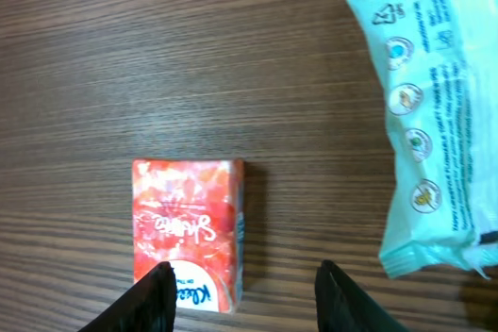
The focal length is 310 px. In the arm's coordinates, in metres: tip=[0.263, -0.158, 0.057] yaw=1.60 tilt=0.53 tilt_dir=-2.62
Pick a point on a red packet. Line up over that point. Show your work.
Red packet: at (189, 224)
Going straight down, the gripper lands at: (279, 236)
Offset right in the picture ≈ -0.038 m
Offset up in the picture ≈ 0.008 m
Picture right, in the arm's axes = (cos(yaw), sin(yaw)) = (cos(1.60), sin(1.60)) = (-0.029, 1.000)
Picture up, in the arm's axes = (-sin(yaw), cos(yaw)) = (-1.000, -0.029)
Move = offset right × picture right + offset up × picture up = -0.038 × (-0.029, 1.000) + 0.008 × (-1.000, -0.029) = (-0.007, -0.038) m
Goal = tip + move = (0.263, -0.158) + (-0.007, -0.038) = (0.256, -0.196) m
Length of the move = √((-0.007)² + (-0.038)²) = 0.039 m
Lined up to begin with (within 0.02 m)? 0.039 ≥ 0.02, so no
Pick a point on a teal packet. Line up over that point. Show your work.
Teal packet: at (449, 45)
Going straight down, the gripper lands at: (279, 236)
Offset right in the picture ≈ 0.066 m
Offset up in the picture ≈ 0.078 m
Picture right, in the arm's axes = (cos(yaw), sin(yaw)) = (cos(1.60), sin(1.60)) = (-0.029, 1.000)
Picture up, in the arm's axes = (-sin(yaw), cos(yaw)) = (-1.000, -0.029)
Move = offset right × picture right + offset up × picture up = 0.066 × (-0.029, 1.000) + 0.078 × (-1.000, -0.029) = (-0.080, 0.064) m
Goal = tip + move = (0.263, -0.158) + (-0.080, 0.064) = (0.183, -0.094) m
Length of the move = √((-0.080)² + 0.064²) = 0.102 m
Lined up to begin with (within 0.02 m)? 0.102 ≥ 0.02, so no
